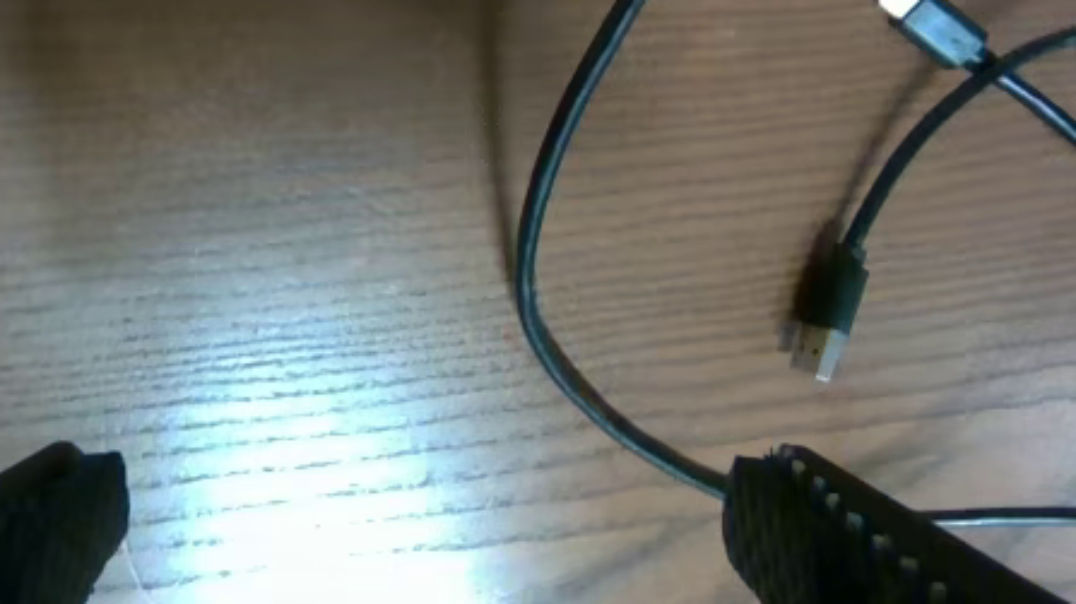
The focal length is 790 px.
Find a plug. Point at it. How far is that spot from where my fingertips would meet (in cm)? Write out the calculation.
Where the fingertips would meet: pixel (424, 492), depth ≈ 9.5 cm
Plug: pixel (829, 297), depth ≈ 20.4 cm
Forward = object depth − fingertip depth = 20.4 − 9.5 = 10.9 cm
Right of the fingertips ≈ 10.5 cm
Down from the fingertips ≈ -1.2 cm
Distance = √(forward² + right² + down²) = √(10.9² + 10.5² + (-1.2)²) = 15.2 cm
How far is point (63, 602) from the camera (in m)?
0.09
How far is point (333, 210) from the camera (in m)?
0.17
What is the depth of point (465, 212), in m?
0.18
